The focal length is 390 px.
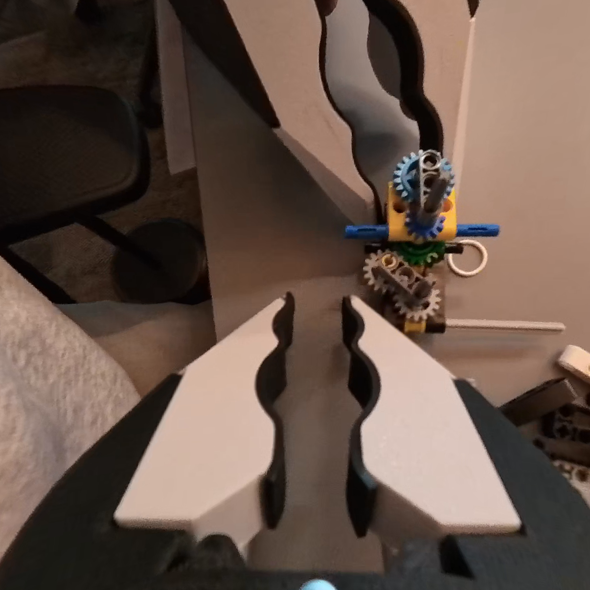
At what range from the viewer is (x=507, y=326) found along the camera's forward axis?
0.149 meters

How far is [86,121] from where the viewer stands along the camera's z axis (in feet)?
0.753

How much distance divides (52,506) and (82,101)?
0.753ft

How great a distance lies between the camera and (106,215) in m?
1.017

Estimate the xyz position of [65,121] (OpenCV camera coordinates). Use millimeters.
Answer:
(-120, -90, 229)

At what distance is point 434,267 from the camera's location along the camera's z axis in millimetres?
161

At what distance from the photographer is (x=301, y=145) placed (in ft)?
0.472

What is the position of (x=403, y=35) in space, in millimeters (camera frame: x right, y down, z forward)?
(37, -85, 138)

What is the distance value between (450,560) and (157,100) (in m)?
1.169

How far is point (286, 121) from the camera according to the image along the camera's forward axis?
14.0 cm

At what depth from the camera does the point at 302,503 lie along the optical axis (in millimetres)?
153

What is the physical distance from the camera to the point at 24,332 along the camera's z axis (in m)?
0.176

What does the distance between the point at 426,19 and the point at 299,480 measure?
170mm

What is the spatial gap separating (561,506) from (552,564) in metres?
0.011

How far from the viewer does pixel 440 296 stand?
0.499 ft

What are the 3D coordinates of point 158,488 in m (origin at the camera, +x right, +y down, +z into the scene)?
(-0.023, 0.034, 0.067)
